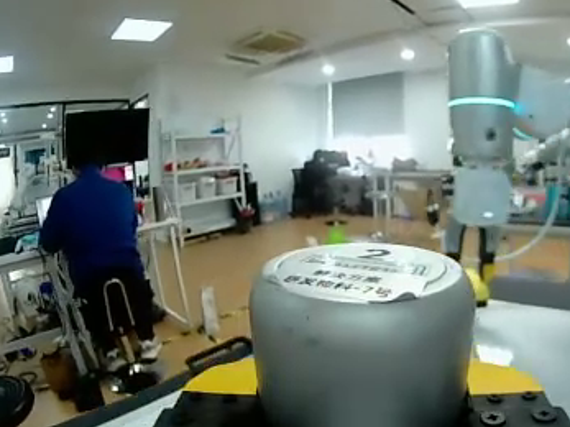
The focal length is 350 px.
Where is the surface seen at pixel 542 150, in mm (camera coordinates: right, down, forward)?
(1199, -311, 1296)

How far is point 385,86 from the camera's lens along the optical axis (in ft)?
17.341

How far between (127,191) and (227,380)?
168.3 centimetres

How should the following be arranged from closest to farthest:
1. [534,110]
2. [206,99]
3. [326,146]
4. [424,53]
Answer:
[534,110] → [424,53] → [206,99] → [326,146]

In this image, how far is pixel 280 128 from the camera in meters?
5.676

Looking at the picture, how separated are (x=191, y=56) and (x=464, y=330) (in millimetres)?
5155

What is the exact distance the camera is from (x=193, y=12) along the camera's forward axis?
10.125 feet

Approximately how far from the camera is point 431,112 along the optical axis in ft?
16.153

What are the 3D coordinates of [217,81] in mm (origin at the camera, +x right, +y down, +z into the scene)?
(-1117, -2002, 5063)

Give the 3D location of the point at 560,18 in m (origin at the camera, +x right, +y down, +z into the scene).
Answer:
(2.712, -2.108, 2.338)

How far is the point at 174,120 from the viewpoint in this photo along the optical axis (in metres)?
4.800

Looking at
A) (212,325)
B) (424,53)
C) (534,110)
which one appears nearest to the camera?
(534,110)

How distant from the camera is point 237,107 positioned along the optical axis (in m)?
5.278

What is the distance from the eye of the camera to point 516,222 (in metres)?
1.281

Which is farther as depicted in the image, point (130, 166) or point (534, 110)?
point (130, 166)

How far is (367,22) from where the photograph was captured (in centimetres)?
348.6

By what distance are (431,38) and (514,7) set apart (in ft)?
4.050

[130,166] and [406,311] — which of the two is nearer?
[406,311]

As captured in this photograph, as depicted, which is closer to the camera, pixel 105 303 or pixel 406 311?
pixel 406 311

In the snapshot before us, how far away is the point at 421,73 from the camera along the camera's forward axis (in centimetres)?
490.0

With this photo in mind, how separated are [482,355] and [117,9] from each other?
12.266 feet

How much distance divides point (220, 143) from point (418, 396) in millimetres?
5393

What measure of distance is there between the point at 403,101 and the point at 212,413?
225.01 inches
